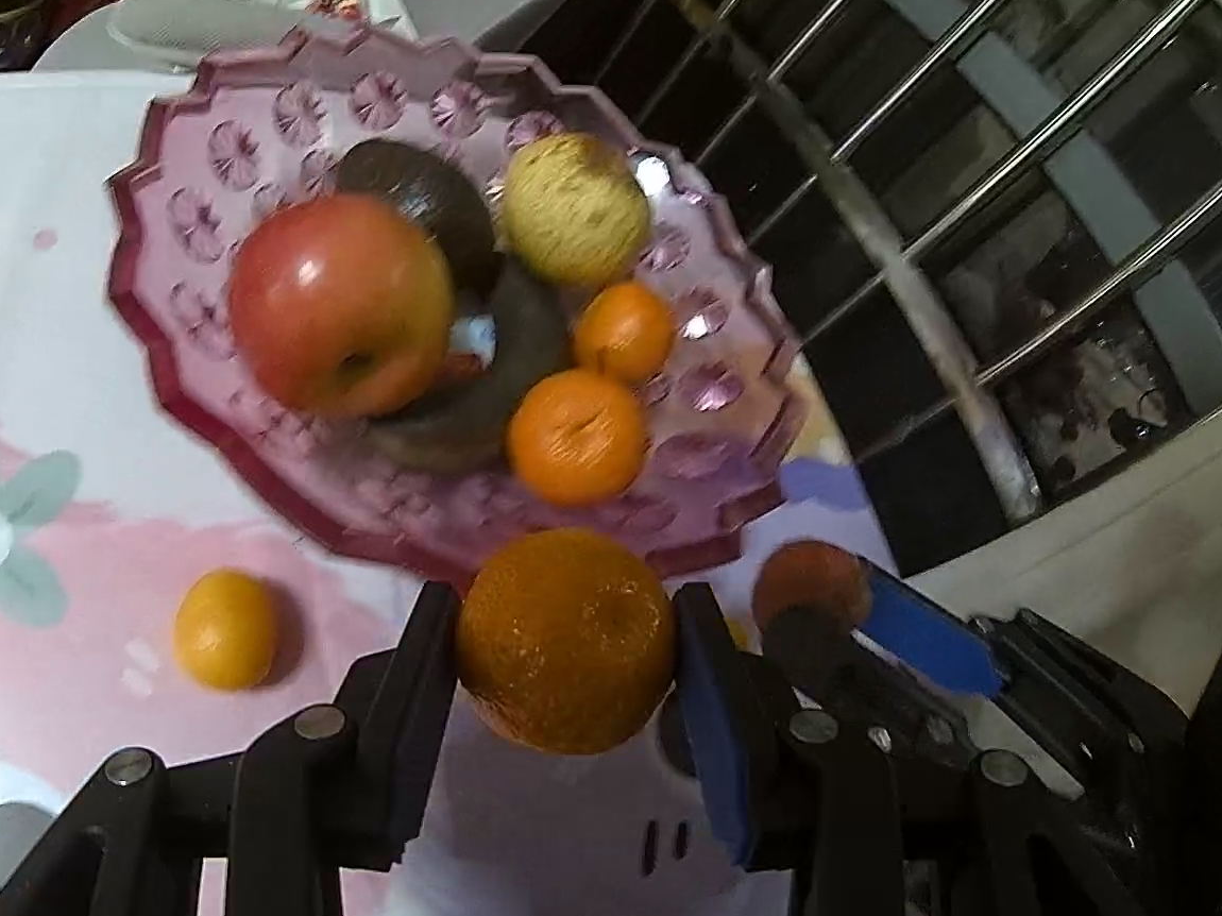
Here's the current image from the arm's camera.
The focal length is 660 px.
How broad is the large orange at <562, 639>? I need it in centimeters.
approximately 3.7 centimeters
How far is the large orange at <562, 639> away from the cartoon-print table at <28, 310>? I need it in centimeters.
approximately 23.4 centimeters
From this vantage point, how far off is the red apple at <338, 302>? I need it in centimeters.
approximately 15.8 centimeters
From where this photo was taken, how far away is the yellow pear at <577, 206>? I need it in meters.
approximately 0.250 meters
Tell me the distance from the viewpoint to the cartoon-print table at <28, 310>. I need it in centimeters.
approximately 18.6 centimeters
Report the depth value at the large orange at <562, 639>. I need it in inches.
approximately 3.9 inches
